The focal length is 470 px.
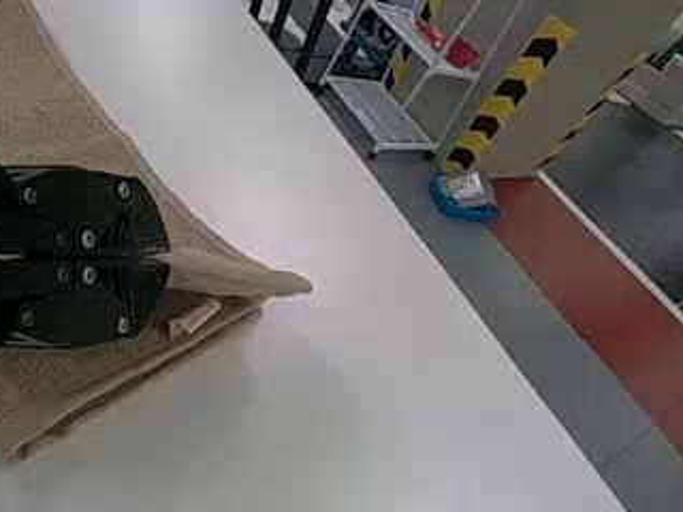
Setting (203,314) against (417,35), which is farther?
(417,35)

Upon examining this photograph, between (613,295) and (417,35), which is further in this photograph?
(613,295)

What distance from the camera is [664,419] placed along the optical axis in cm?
180.2

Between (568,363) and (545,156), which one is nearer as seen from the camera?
(568,363)

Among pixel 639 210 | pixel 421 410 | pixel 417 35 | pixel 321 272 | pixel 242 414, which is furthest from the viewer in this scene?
pixel 639 210

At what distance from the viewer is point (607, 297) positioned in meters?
2.250

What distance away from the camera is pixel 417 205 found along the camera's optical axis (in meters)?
2.073

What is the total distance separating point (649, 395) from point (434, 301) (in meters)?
1.934

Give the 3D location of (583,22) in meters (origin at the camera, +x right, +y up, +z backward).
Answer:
(0.970, 0.938, -1.876)

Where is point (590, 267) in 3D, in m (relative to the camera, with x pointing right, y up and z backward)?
(1.257, -0.060, -2.383)

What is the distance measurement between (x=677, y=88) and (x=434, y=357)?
269.09 inches

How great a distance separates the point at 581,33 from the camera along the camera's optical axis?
1930 mm

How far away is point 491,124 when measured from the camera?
2.161m

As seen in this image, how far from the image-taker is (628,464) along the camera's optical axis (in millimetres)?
1560

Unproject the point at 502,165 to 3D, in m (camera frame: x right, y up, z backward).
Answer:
(0.862, 0.487, -2.513)

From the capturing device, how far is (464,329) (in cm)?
38.8

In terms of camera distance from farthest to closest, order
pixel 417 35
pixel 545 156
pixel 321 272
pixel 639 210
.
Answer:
pixel 639 210 → pixel 545 156 → pixel 417 35 → pixel 321 272

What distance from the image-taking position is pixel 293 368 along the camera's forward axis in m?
0.296

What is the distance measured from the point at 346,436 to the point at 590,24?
2.192 m

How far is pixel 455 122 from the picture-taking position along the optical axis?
7.372 feet

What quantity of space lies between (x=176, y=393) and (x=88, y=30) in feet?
1.293

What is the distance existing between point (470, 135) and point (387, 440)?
212.3 cm

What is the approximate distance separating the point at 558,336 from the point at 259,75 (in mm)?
1726
